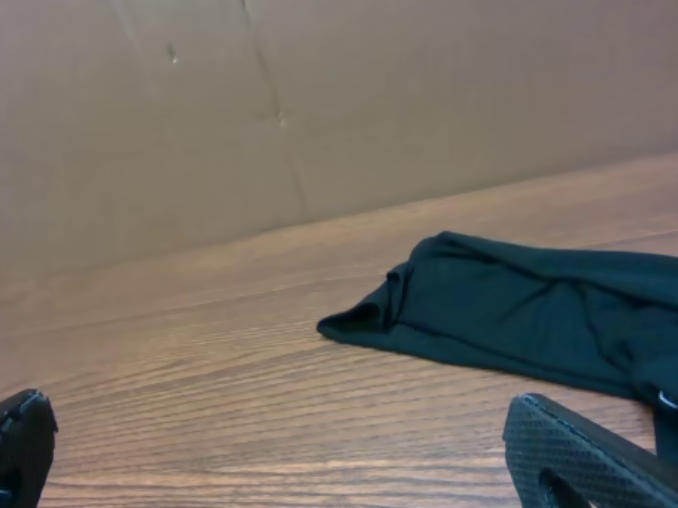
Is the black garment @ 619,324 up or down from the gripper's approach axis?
Down.
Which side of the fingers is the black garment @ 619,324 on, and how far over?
0.221 m to the right.
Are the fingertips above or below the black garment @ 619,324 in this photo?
Below.
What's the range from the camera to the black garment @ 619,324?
About 0.312 m.
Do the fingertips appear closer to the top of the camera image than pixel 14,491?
Yes.
